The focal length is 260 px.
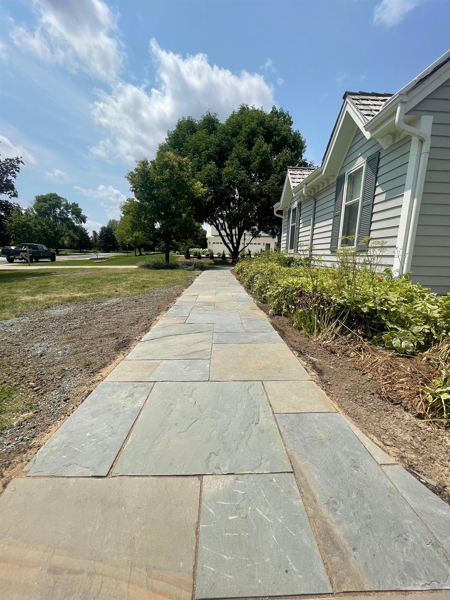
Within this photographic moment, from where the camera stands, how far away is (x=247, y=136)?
58.3 feet

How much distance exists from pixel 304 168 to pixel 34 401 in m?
10.9

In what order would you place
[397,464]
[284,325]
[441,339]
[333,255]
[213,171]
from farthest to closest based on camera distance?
[213,171]
[333,255]
[284,325]
[441,339]
[397,464]

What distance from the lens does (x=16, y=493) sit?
1332 mm

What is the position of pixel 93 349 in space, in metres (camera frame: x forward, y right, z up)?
(3.25, -1.62, -0.60)

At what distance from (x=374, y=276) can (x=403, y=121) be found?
2.24 meters

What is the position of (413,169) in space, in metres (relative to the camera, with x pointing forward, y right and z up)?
(3.79, 2.70, 1.87)

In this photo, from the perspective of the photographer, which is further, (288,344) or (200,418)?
(288,344)

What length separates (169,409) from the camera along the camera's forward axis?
201cm

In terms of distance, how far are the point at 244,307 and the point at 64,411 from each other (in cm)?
387

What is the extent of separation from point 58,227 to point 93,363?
5034cm

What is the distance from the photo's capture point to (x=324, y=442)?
5.51 feet

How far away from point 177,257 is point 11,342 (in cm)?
2487

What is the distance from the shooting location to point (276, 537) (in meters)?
1.13

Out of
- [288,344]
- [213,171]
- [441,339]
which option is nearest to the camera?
[441,339]

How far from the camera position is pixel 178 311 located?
16.6 feet

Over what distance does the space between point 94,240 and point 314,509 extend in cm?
7328

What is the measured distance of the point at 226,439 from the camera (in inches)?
67.1

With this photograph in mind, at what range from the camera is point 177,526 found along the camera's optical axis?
3.88ft

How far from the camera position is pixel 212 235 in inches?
1722

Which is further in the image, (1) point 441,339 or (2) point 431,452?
(1) point 441,339

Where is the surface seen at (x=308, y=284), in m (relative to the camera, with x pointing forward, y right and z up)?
(3.92, 1.25, 0.23)

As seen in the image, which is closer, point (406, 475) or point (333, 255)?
point (406, 475)
